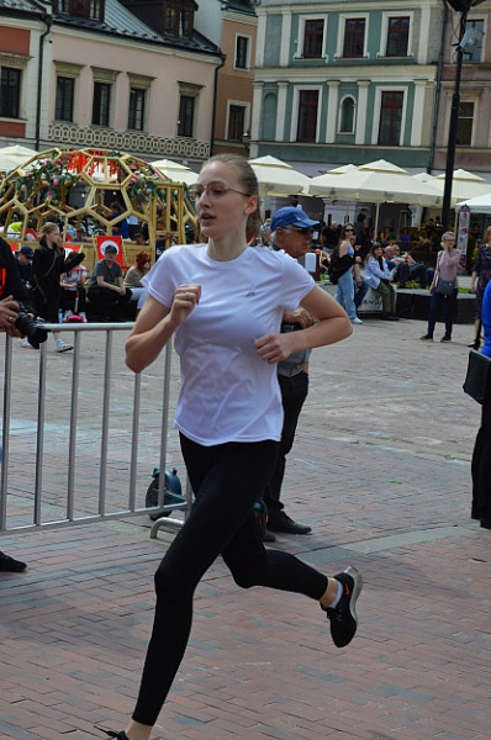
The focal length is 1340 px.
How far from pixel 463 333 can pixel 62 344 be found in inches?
364

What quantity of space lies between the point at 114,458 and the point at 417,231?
38060 mm

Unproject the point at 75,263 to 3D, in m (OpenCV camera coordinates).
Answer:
(-2.23, -1.40, 17.70)

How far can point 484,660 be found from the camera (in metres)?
5.54

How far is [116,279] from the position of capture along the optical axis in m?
19.6

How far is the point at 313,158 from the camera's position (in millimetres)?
59953

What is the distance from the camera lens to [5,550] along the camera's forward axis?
680 cm

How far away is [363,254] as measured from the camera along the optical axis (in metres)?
26.8

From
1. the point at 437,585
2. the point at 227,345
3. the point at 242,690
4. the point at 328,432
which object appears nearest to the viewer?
the point at 227,345

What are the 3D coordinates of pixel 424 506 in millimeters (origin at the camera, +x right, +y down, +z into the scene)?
(1158, 880, 8628)

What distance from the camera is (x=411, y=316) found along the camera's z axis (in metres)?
26.7

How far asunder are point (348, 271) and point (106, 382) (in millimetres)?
16345

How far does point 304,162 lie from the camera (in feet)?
198

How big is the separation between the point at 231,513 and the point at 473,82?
5342cm

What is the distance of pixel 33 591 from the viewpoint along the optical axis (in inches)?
240

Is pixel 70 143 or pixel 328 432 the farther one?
pixel 70 143

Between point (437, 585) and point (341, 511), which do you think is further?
point (341, 511)

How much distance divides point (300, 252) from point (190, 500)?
4.91 ft

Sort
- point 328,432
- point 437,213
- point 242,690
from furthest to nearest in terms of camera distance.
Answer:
point 437,213, point 328,432, point 242,690

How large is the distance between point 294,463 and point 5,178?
17.1 m

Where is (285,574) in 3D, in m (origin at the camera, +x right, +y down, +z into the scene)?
(0.14, 0.72, 4.70)

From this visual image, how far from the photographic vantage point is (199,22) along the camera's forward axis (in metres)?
61.6

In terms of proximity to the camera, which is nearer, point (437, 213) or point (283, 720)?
point (283, 720)
